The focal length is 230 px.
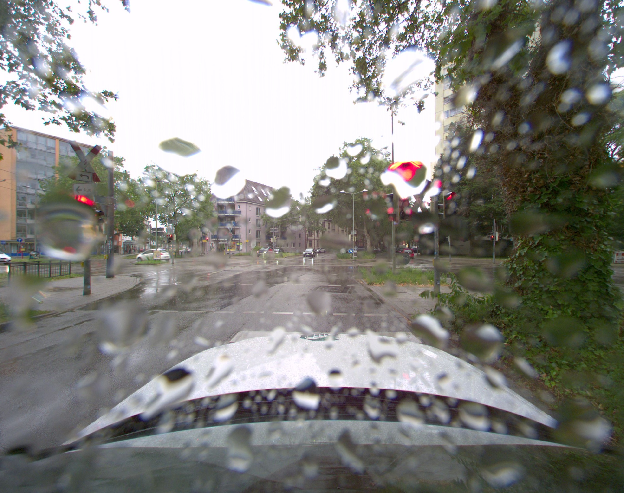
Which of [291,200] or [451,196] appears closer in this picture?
[451,196]

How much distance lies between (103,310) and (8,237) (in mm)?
62520

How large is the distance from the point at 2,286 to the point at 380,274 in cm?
1610

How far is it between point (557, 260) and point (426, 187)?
25898 mm

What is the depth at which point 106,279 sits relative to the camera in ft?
38.9

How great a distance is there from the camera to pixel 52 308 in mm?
5940

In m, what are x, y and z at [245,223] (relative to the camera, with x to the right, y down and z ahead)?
(-16.18, -4.96, 53.47)

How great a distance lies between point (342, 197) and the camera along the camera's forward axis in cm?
3449

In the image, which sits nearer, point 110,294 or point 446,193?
point 446,193

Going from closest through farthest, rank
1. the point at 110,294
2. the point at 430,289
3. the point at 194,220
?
the point at 430,289 < the point at 110,294 < the point at 194,220

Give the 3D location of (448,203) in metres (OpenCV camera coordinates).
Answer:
(3.82, -1.19, 6.75)

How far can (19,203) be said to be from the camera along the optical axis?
41.9 metres

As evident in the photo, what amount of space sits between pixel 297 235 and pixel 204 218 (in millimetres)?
31560

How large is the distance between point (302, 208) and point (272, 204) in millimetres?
10245

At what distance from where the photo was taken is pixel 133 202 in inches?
1275

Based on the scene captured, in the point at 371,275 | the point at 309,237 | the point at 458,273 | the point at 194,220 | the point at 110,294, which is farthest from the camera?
the point at 309,237

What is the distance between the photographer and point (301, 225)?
6555 cm

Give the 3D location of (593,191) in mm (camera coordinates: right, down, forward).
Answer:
(26858, -5144, 22625)

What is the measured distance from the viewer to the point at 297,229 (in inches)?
2749

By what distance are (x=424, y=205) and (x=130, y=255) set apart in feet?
177

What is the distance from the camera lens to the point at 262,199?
192 feet

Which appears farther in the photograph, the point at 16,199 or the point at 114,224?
the point at 16,199

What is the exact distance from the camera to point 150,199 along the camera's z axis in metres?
31.2
